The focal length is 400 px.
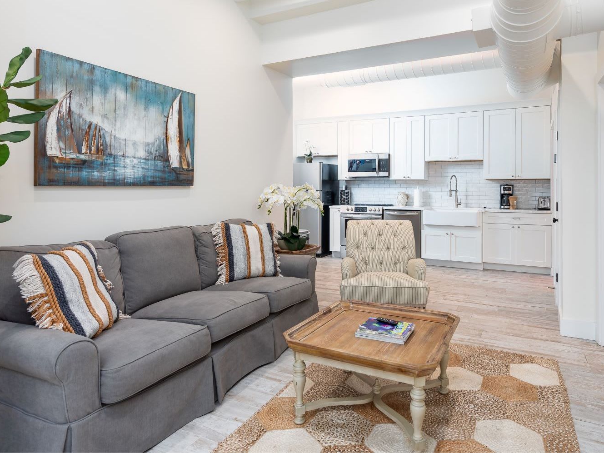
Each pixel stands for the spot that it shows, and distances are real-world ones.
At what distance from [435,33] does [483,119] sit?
3.06 m

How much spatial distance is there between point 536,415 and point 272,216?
3206 millimetres

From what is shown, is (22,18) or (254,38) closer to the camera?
(22,18)

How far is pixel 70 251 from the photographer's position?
6.97 ft

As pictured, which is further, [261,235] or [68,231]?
[261,235]

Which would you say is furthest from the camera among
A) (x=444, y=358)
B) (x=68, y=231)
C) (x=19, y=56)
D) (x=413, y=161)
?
(x=413, y=161)

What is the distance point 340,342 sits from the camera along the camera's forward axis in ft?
6.47

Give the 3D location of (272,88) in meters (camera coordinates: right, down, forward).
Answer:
(-0.30, -1.48, 4.37)

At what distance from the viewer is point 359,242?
374cm

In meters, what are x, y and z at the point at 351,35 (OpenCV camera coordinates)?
(0.47, -1.77, 3.70)

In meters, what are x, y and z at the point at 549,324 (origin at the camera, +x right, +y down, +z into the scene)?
(2.20, 0.87, 3.36)

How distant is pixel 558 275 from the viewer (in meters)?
3.41

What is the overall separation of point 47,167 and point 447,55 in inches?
134

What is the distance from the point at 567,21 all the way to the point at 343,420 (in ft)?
9.01

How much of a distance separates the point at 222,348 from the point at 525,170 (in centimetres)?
518

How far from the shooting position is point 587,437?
1.79 m

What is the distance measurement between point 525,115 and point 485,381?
182 inches

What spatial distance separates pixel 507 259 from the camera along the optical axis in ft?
18.4

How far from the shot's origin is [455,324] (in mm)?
2181

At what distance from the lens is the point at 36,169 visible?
2.44 metres

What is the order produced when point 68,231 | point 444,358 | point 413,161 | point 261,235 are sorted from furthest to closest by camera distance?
1. point 413,161
2. point 261,235
3. point 68,231
4. point 444,358

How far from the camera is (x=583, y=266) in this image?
3.03 meters

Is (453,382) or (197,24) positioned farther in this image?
(197,24)
